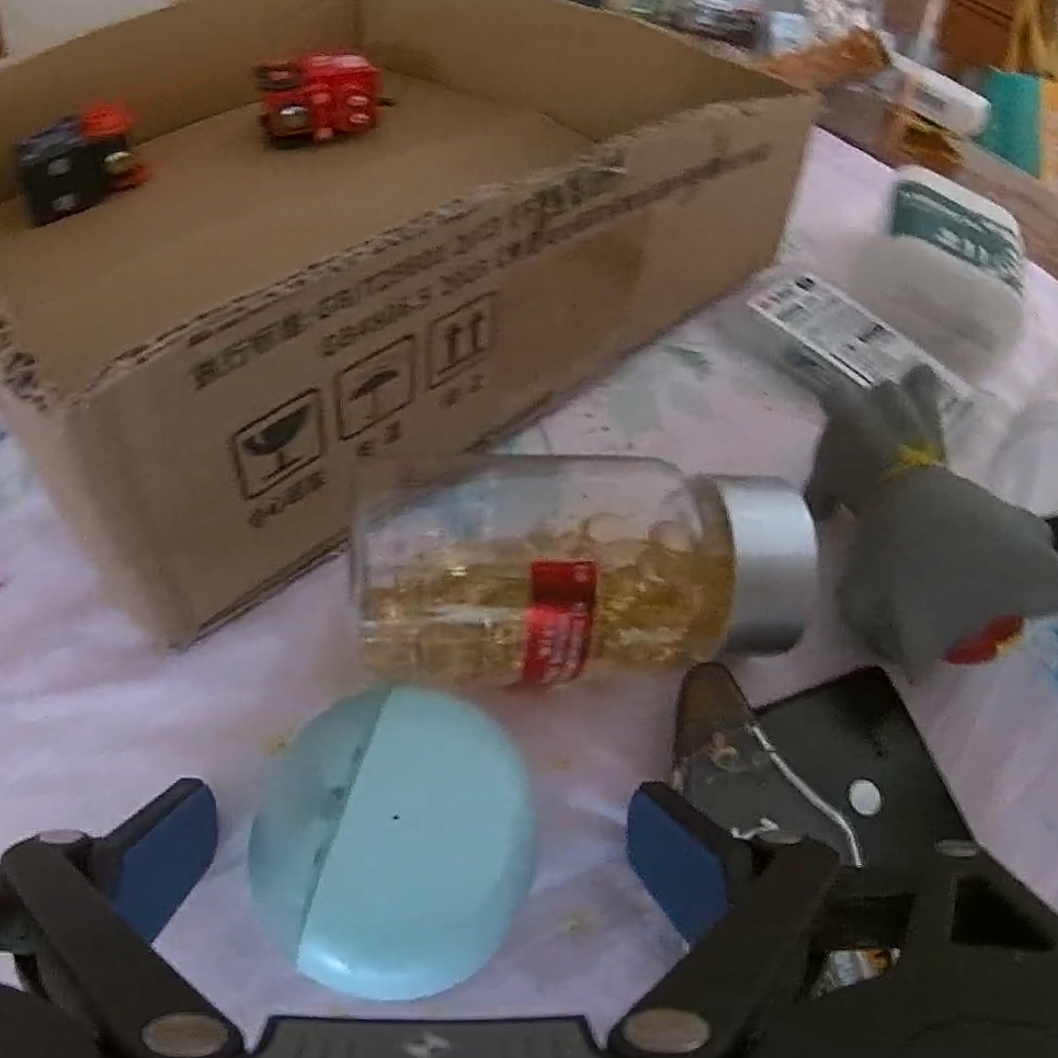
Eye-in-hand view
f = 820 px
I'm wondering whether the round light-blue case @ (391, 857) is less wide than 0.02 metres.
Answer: no
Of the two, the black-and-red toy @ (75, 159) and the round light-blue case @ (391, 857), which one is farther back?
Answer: The black-and-red toy is the more distant one.
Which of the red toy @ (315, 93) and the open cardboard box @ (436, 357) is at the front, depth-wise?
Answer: The open cardboard box, it seems.
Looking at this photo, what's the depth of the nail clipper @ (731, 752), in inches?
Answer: I'd say 5.8 inches.
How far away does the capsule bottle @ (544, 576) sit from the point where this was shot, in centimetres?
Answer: Maybe 14.2 centimetres.
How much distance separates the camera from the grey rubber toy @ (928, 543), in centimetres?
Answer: Close to 15.1 centimetres.
